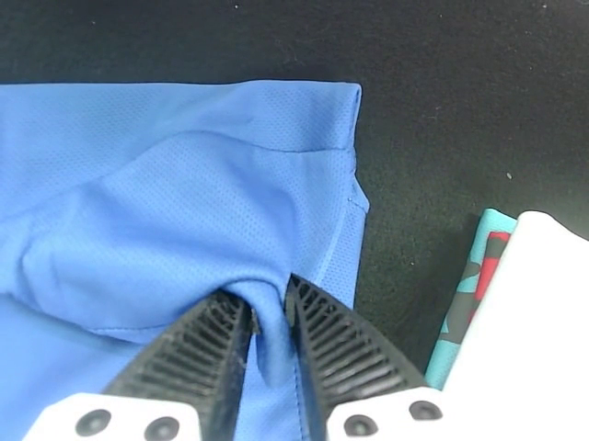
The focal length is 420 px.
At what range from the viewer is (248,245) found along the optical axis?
12.7 cm

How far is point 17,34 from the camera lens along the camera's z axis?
0.175 m

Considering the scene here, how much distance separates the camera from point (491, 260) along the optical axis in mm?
169

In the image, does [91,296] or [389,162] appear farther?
[389,162]

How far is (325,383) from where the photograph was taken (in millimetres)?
87

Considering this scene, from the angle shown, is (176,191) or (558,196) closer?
(176,191)

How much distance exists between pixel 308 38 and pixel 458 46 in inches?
2.81

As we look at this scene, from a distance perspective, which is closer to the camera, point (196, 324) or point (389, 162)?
point (196, 324)

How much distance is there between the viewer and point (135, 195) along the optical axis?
0.133 metres

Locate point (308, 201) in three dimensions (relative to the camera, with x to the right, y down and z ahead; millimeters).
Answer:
(7, -5, 154)

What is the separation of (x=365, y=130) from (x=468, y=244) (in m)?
0.069

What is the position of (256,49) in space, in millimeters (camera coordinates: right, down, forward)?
(-15, -73, 186)

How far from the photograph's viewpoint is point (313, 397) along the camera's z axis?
0.282ft

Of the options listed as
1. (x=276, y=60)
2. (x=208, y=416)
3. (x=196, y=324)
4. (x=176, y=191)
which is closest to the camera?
(x=208, y=416)

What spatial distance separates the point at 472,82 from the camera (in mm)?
196

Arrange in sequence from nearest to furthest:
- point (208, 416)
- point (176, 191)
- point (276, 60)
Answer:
1. point (208, 416)
2. point (176, 191)
3. point (276, 60)

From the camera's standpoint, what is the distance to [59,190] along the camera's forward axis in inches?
5.76

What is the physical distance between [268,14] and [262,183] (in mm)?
89

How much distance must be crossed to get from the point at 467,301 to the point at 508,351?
0.027 m

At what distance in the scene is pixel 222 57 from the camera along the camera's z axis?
0.602ft

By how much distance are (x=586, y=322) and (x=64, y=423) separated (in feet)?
0.554

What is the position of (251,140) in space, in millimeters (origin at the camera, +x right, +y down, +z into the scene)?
(-14, -28, 156)

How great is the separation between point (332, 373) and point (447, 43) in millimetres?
169
